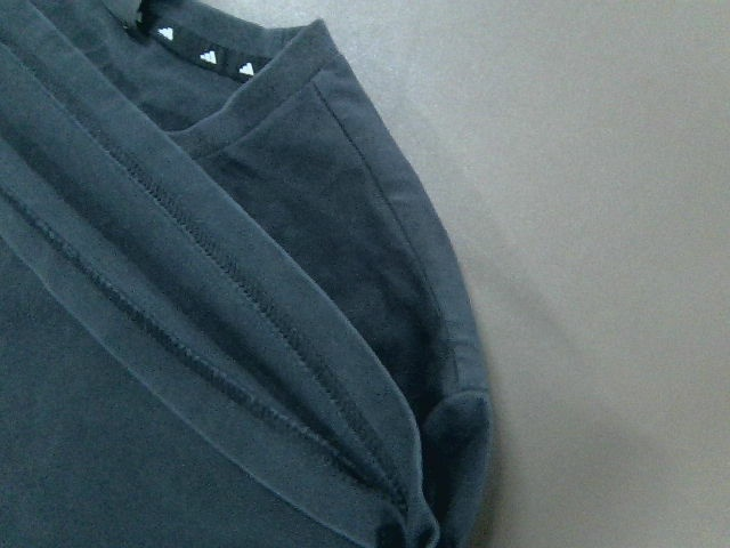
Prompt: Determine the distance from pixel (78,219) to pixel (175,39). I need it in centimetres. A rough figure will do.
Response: 8 cm

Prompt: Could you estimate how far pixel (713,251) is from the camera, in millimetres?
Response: 175 mm

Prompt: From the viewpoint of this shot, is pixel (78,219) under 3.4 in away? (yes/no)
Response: No

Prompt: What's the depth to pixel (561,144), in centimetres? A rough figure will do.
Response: 19 cm

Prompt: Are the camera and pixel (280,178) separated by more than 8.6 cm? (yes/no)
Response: Yes

